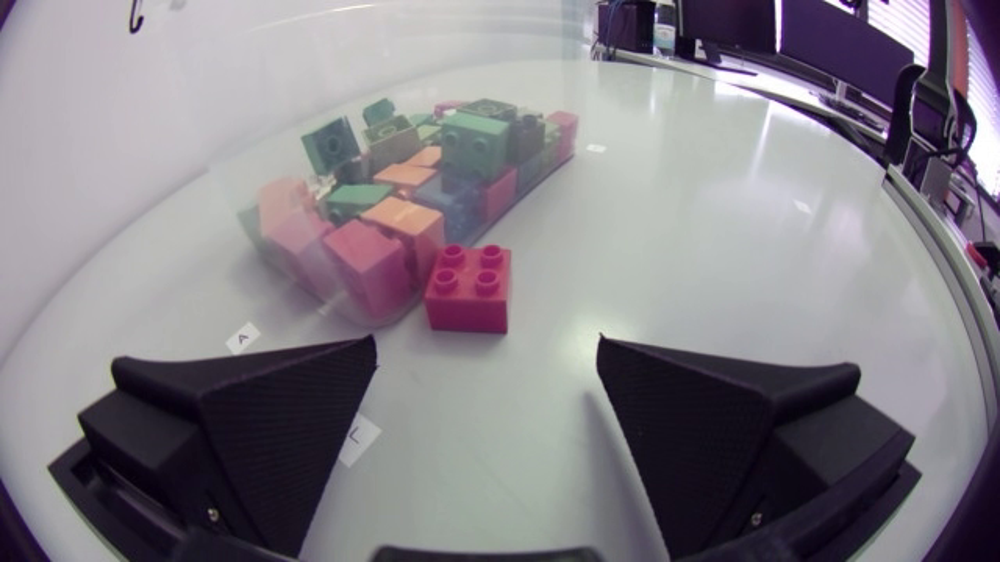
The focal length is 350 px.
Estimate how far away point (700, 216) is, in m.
0.198
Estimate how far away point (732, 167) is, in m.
0.258
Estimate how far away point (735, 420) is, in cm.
4.2
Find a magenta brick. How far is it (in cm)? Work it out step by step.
Location: (466, 294)
Edges: (427, 285), (508, 290)
Size in pixels = √((508 - 427)² + (290 - 285)²) = 81 px
Physical size ≈ 3.1 cm
Depth = focal length · physical size / size in pixels = 350 · 3.1 / 81 = 13.4 cm
